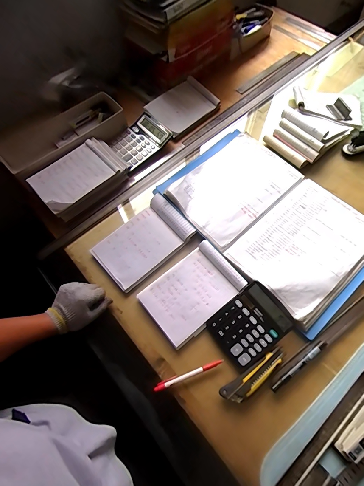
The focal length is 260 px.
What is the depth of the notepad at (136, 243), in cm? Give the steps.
Opposite edges: (107, 273), (179, 212)
Actual size ≈ 22.1 cm
Size in pixels = √((179 - 107)² + (273 - 212)²) = 94 px
Depth = focal length × actual size / size in pixels = 260 × 22.1 / 94 = 61.1 cm
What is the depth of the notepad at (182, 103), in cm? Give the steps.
Opposite edges: (159, 123), (208, 89)
Actual size ≈ 17.8 cm
Size in pixels = √((208 - 159)² + (123 - 89)²) = 60 px
Depth = focal length × actual size / size in pixels = 260 × 17.8 / 60 = 77.1 cm
